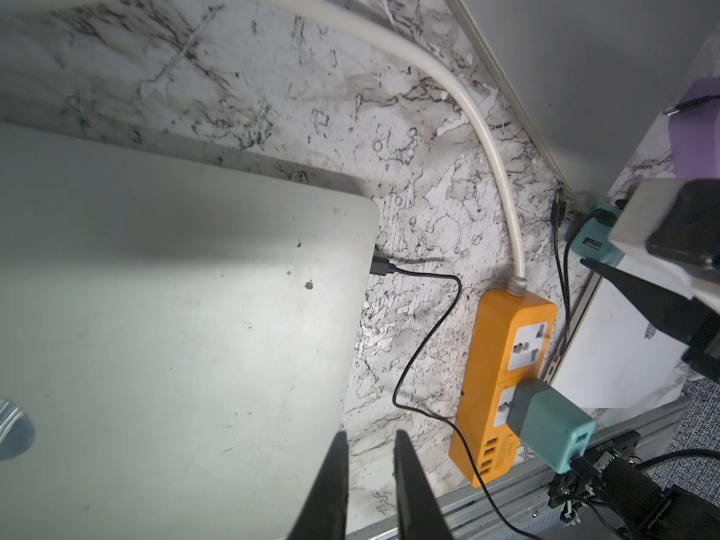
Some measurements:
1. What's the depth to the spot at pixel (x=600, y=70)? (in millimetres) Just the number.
190
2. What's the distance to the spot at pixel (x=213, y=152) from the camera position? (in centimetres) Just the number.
13.0
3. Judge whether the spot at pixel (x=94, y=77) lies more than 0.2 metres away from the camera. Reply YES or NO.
NO
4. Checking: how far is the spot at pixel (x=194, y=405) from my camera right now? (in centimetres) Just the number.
14.4
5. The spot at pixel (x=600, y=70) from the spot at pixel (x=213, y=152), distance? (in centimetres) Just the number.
23.3
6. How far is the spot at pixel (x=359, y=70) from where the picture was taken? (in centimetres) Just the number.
14.4
